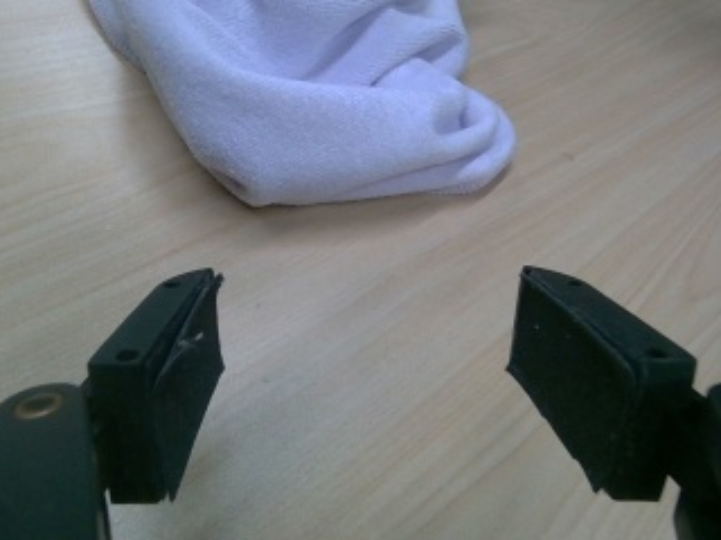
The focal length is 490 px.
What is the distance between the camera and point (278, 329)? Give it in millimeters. Around 156 millimeters
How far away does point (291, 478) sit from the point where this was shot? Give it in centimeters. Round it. Around 13 centimeters
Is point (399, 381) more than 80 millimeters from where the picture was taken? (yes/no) Yes
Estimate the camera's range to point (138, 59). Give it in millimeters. Around 201 millimeters
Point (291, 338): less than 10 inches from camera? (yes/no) Yes
